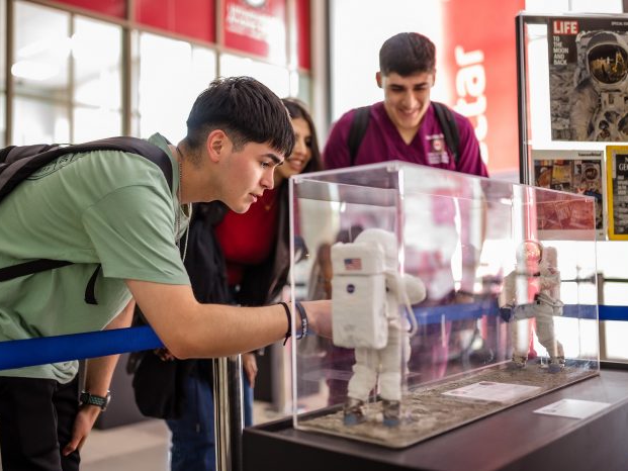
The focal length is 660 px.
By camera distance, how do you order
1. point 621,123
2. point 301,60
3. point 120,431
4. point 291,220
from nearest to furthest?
point 291,220
point 621,123
point 120,431
point 301,60

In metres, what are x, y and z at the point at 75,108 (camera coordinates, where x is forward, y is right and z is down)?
(5.98, -2.15, -1.14)

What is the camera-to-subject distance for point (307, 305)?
1161 millimetres

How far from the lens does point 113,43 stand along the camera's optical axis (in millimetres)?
6274

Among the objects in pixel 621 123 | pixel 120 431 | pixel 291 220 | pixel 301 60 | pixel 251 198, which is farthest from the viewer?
pixel 301 60

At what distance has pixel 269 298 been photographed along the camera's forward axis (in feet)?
7.86

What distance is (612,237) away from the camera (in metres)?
2.08

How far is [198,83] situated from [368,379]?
244 inches

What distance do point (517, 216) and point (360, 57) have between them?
591 cm

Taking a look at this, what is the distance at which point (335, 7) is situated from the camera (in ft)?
24.7

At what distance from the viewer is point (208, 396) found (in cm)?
218

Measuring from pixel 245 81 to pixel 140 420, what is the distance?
11.2ft

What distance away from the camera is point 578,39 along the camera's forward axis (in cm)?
209

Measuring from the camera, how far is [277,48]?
756 cm

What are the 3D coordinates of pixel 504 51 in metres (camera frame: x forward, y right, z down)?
(5.85, 1.67, -1.63)

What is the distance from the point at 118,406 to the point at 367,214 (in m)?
3.49

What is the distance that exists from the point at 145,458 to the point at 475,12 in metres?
4.78

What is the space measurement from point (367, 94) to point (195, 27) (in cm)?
192

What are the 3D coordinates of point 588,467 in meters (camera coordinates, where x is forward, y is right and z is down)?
(1.14, 0.47, 0.40)

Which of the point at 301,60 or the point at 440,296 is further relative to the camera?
the point at 301,60

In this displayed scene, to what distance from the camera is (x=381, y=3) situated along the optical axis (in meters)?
6.81

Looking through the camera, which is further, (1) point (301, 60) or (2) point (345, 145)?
(1) point (301, 60)

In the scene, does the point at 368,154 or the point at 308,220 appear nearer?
the point at 308,220
